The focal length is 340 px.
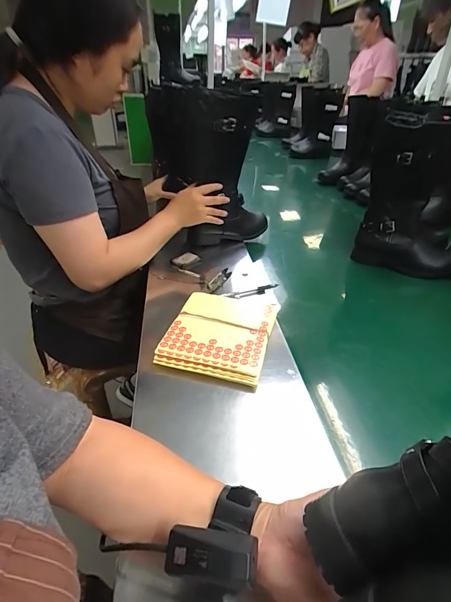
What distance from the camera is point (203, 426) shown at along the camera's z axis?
431 millimetres

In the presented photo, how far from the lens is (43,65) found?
0.582m

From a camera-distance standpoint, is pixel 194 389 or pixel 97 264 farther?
pixel 97 264

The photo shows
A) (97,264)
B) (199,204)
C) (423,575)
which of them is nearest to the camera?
(423,575)

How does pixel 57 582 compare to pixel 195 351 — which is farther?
pixel 195 351

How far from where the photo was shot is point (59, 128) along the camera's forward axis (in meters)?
0.565

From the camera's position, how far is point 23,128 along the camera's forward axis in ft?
1.659

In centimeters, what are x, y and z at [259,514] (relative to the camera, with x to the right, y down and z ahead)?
(2.9, 18.4, 29.3)

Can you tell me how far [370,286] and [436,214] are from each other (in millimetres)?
428

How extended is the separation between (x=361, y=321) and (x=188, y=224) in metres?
0.591

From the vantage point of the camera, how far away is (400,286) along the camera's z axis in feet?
2.934

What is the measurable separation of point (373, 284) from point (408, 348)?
0.745 ft

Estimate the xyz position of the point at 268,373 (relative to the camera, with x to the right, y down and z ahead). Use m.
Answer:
(0.066, 0.110, 0.517)

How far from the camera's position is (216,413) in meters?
0.442

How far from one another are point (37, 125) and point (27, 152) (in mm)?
45

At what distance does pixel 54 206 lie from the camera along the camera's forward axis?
1.880ft

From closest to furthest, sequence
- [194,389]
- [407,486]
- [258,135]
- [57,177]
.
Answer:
[407,486] → [194,389] → [57,177] → [258,135]

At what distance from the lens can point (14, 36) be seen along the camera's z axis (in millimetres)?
565

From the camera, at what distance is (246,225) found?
2.913 feet

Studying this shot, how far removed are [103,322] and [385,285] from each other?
73.2 cm

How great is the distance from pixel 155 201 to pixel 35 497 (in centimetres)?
92.8

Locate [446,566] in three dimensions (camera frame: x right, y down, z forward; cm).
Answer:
(11.7, 14.1, 18.1)

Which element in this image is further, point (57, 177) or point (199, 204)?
point (199, 204)
